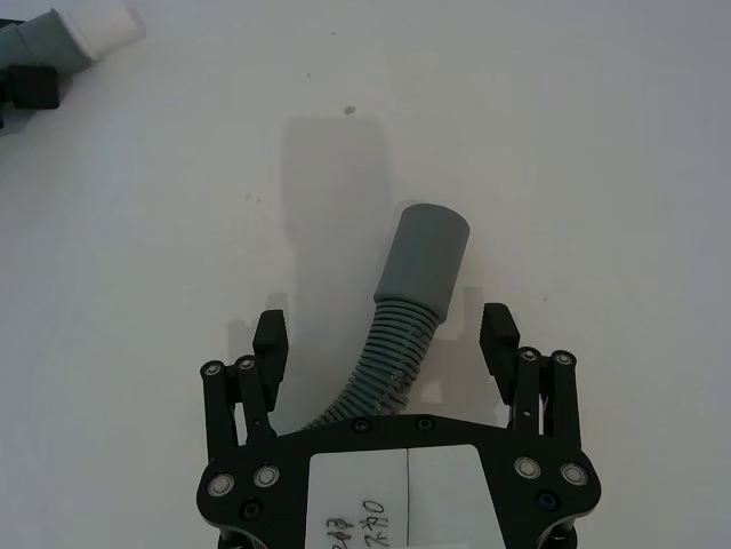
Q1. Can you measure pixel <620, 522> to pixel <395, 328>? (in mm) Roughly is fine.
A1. 102 mm

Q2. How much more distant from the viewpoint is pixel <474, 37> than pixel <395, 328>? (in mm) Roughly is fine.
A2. 63 mm

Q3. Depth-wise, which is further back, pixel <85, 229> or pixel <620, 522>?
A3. pixel <85, 229>

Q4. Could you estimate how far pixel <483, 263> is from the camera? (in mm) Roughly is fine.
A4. 175 mm

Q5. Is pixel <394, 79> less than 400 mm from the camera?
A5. yes

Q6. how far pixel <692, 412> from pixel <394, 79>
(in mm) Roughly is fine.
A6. 176 mm

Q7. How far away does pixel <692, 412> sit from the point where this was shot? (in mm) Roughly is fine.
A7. 160 mm

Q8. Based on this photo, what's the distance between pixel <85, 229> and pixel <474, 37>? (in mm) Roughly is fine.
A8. 189 mm

